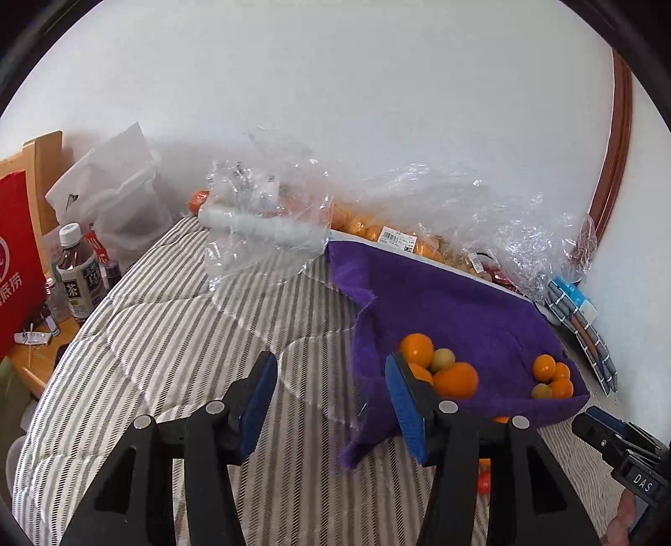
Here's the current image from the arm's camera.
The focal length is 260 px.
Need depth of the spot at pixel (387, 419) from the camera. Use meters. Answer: Approximately 0.127 meters
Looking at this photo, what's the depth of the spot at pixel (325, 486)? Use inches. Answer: Approximately 4.7 inches
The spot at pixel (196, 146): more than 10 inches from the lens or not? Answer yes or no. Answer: Yes
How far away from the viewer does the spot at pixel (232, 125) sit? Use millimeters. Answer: Approximately 357 millimeters
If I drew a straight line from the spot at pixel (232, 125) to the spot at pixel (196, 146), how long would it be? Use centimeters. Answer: Approximately 8.1 centimeters
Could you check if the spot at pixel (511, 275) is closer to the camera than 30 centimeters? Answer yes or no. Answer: No
